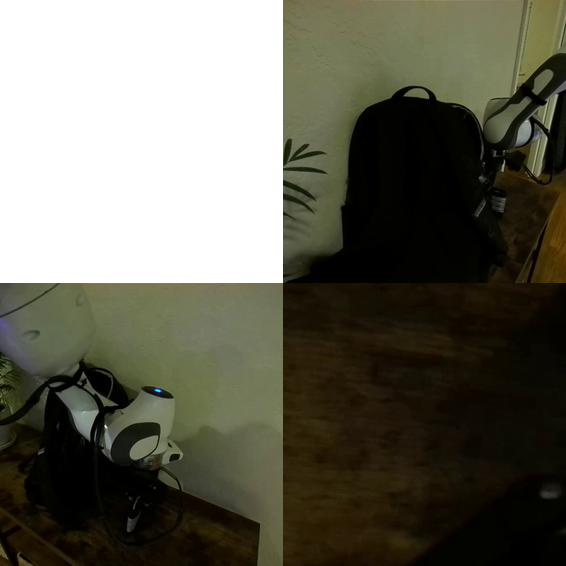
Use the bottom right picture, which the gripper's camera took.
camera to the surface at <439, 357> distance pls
20 cm
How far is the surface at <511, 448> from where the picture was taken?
21 cm
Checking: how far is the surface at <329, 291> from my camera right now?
19 cm
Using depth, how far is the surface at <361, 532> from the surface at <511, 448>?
6 cm
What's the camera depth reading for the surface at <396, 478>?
22 cm
